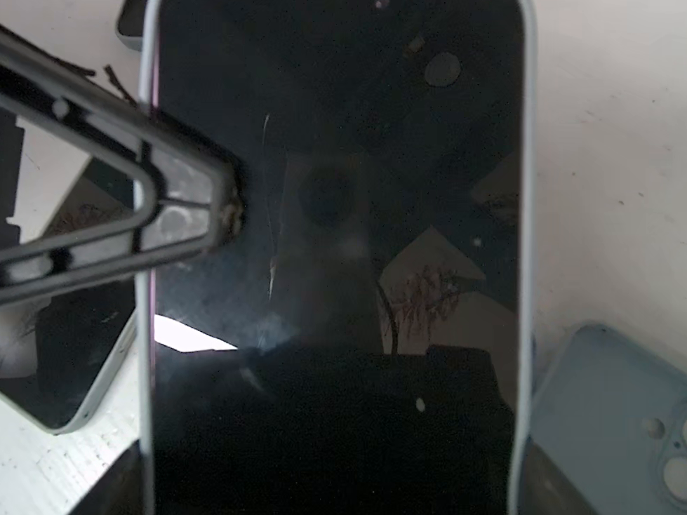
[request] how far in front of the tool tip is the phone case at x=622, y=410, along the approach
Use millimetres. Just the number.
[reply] 76
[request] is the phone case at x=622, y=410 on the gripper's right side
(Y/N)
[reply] Y
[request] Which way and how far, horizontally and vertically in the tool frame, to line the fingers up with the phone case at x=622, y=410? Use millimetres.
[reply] 118 to the right / 70 down
